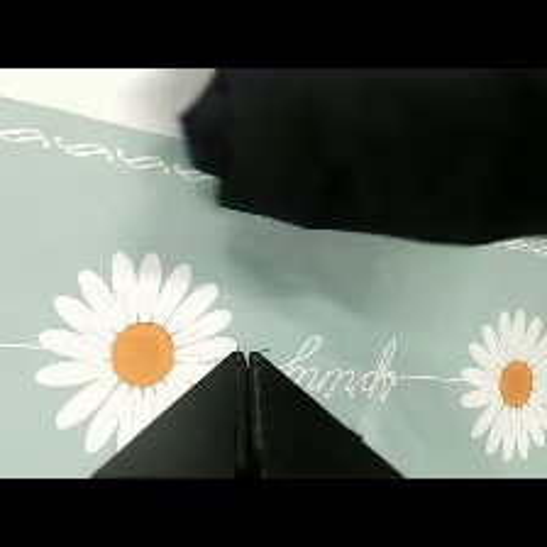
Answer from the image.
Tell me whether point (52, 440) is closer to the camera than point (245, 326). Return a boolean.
true
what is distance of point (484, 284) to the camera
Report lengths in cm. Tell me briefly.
Roughly 47.1 cm.
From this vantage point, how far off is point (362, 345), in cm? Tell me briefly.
Somewhere near 41.7 cm.
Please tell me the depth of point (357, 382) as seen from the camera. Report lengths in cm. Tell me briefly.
About 41.5 cm from the camera.
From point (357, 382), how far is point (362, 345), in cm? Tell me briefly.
Looks like 2.6 cm.
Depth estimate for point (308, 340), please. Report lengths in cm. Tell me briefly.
39.8 cm, roughly.
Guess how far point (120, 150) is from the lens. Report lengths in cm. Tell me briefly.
Estimated at 34.2 cm.
